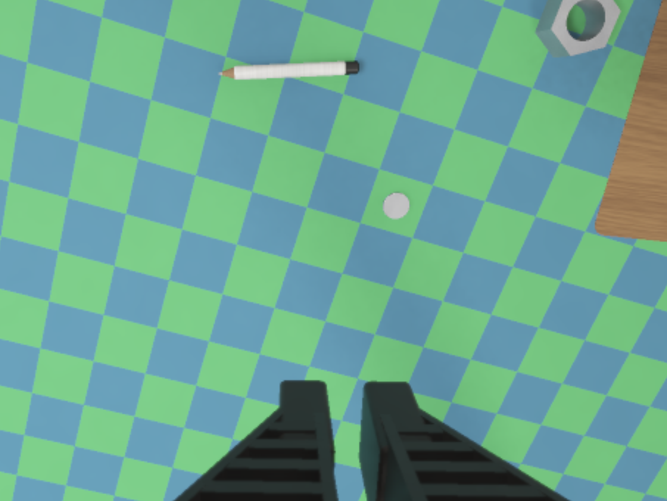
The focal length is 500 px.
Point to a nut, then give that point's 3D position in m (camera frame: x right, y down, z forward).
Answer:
[594,27], at (0.169, -0.146, 0.341)

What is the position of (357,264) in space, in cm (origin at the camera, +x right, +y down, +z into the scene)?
(1.7, 1.0, 38.4)

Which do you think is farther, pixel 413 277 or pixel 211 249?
pixel 413 277

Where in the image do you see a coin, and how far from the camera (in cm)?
(396, 205), 37.1 cm

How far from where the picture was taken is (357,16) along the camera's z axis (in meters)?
0.329

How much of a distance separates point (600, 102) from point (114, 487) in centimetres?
48.8

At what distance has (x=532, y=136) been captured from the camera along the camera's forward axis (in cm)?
37.0

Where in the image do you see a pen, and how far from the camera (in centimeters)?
(292, 69), 32.5 centimeters

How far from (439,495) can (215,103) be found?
0.318 m

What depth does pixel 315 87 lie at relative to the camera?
339 mm

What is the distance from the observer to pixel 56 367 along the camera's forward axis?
37.8 centimetres

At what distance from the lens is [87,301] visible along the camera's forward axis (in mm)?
365

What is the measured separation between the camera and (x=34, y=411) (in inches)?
15.25

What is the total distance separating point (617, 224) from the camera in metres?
0.400

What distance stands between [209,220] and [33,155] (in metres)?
0.130

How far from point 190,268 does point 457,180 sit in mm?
207

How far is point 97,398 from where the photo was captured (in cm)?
39.1

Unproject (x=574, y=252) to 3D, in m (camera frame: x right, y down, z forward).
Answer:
(0.183, 0.001, 0.404)
